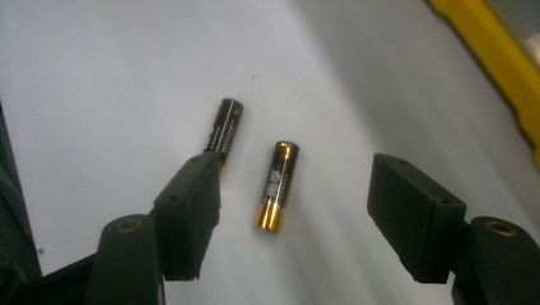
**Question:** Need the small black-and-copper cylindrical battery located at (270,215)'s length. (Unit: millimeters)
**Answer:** Around 48 mm, longest side.

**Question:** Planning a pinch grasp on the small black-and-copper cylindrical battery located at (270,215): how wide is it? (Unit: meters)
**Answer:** About 0.013 m across.

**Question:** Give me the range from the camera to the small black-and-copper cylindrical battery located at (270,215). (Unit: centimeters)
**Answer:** Depth: 14.2 cm.

